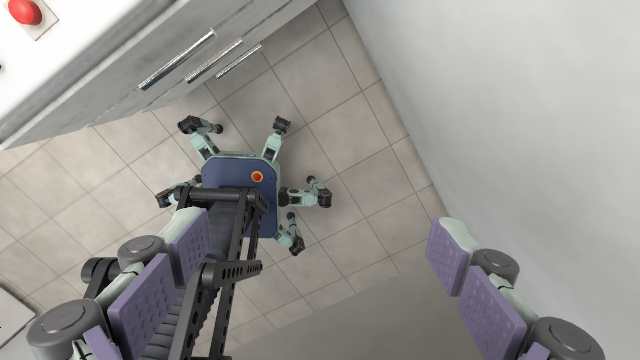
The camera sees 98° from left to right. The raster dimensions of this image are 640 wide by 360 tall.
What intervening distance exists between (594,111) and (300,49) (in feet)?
3.761

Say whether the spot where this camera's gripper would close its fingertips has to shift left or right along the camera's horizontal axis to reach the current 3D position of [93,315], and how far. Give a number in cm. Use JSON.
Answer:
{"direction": "left", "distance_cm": 6.0}

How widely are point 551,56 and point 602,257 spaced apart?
0.931ft

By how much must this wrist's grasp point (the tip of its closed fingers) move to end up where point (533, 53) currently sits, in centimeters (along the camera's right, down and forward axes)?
(22.3, -15.7, 15.6)

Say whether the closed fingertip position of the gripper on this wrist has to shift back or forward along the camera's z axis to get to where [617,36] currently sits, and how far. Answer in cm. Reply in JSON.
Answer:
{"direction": "forward", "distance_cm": 6.7}

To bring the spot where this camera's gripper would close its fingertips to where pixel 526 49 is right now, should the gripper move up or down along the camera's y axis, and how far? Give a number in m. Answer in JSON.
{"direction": "up", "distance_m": 0.164}

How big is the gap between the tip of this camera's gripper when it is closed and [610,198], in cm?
34.8

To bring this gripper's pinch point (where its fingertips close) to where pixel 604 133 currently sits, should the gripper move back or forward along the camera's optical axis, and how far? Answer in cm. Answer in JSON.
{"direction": "forward", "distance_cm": 12.4}

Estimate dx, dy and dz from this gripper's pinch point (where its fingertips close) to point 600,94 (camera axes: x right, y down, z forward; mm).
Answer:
(243, -99, 106)

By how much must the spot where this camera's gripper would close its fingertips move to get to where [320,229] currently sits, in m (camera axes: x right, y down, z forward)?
(0.003, 0.253, 1.440)

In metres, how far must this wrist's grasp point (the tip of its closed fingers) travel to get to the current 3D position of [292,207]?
1.402

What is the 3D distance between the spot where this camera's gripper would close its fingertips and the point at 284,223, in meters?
1.458

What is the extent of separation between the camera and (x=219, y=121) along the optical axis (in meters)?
1.354

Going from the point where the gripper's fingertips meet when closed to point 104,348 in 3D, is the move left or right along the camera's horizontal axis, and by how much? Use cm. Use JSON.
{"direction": "left", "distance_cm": 5.1}

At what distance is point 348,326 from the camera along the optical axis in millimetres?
1860

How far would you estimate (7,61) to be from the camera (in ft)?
1.432

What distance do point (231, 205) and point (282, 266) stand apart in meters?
0.782

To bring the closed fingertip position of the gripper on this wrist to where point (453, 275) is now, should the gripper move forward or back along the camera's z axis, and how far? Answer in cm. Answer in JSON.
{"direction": "back", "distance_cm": 2.5}

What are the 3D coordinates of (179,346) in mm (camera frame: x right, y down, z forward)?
(-244, 289, 489)

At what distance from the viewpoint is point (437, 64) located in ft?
1.826
